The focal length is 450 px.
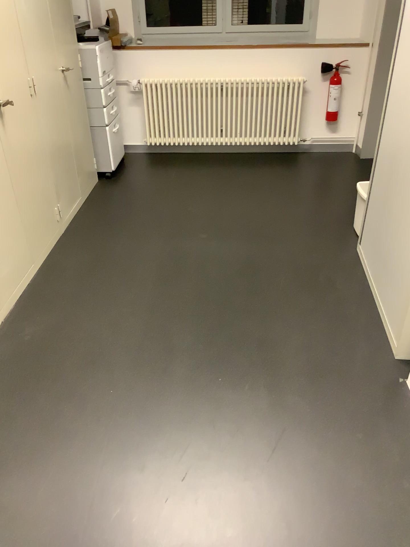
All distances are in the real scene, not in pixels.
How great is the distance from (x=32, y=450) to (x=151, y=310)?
0.92 m

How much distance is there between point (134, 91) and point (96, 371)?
3129 millimetres

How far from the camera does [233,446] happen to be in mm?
1658

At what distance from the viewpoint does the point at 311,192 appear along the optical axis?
3.64m

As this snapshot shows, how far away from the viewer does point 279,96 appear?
4.18 metres

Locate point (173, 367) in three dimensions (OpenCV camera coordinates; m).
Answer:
(-0.14, 0.44, 2.01)

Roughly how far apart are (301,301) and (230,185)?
1.66 meters

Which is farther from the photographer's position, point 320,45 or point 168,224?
point 320,45

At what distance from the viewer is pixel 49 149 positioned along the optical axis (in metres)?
2.83

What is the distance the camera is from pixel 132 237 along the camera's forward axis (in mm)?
3055

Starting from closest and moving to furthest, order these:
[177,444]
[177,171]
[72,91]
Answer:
[177,444], [72,91], [177,171]

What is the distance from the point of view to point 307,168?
4.12m

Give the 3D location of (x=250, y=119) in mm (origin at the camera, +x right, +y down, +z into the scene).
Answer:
(434, -1404, 4309)

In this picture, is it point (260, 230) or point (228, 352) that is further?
point (260, 230)

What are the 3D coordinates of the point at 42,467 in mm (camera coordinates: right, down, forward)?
(-568, 705, 1598)

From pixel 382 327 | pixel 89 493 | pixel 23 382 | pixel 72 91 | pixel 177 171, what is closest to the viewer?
pixel 89 493

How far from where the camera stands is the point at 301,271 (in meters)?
2.66

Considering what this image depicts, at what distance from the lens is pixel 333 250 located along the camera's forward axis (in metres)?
2.85

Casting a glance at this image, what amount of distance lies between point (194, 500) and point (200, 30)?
4.50 metres

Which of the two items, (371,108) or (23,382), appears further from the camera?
(371,108)

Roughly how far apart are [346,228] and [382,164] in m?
0.76

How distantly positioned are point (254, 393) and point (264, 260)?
1066mm

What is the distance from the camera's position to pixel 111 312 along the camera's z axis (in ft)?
7.74
